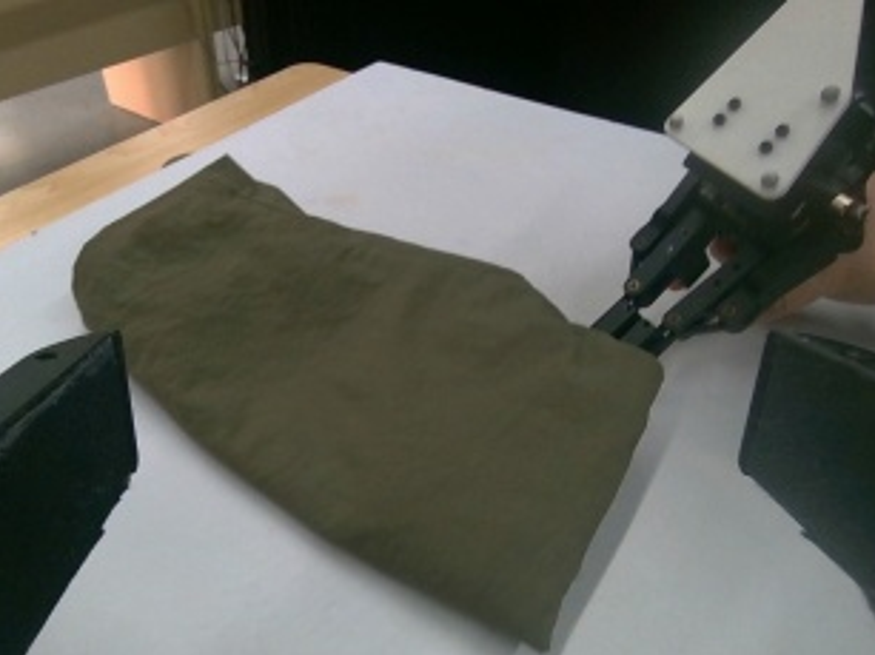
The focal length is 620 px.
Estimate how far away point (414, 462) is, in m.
0.25
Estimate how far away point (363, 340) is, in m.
0.29
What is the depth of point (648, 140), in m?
0.51
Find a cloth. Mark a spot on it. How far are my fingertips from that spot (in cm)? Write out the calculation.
Where the fingertips would meet: pixel (425, 353), depth ~ 11.2 cm
Cloth: pixel (360, 363), depth ~ 28.5 cm
Ahead = object depth - fingertip depth = 28.5 - 11.2 = 17.3 cm
Right of the fingertips ~ -1.5 cm
Down from the fingertips ~ 0.8 cm
Straight-line distance = sqrt(ahead**2 + right**2 + down**2) = sqrt(17.3**2 + (-1.5)**2 + 0.8**2) = 17.4 cm
